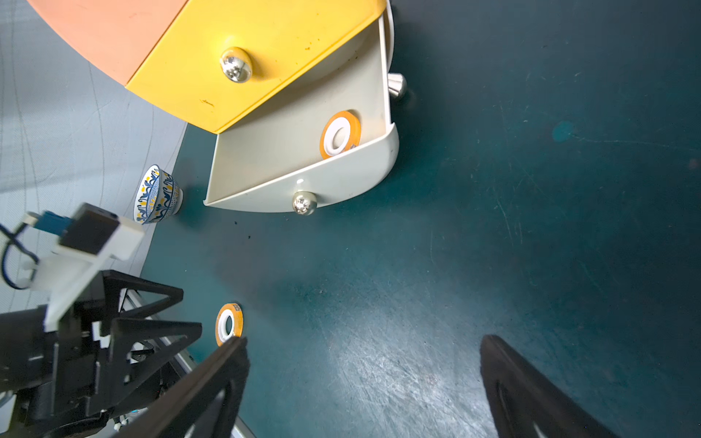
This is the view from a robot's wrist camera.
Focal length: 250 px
> When the silver knob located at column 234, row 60 is dragged toward the photo's centre, which side of it leads, right or left?
A) left
B) right
B
> From the wrist camera's view, if the gripper slides left, is it moving away from or toward the silver knob?
A) toward
B) away from
A
